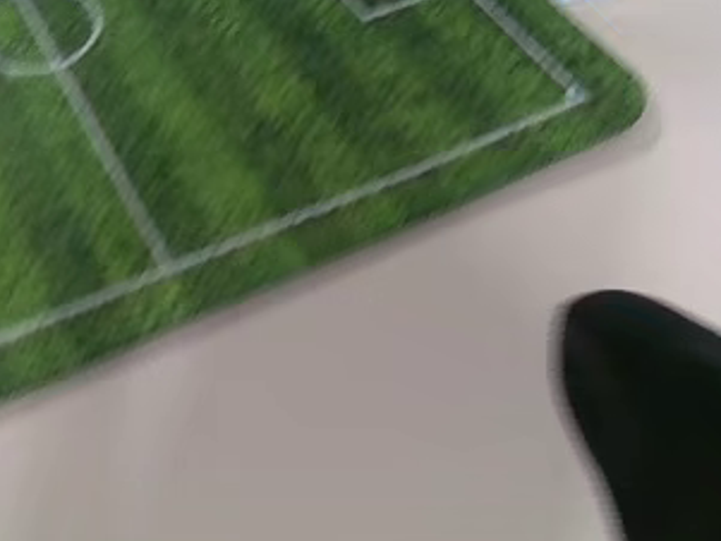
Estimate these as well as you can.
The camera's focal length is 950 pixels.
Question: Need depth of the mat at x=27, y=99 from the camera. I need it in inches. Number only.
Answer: 8.6

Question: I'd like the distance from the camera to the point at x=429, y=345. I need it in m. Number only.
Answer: 0.185

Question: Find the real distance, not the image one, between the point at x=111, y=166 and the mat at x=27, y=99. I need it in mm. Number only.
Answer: 31

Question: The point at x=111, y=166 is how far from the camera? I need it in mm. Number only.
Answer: 207

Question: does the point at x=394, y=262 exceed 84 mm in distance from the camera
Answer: Yes

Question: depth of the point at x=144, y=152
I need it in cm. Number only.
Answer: 21.0

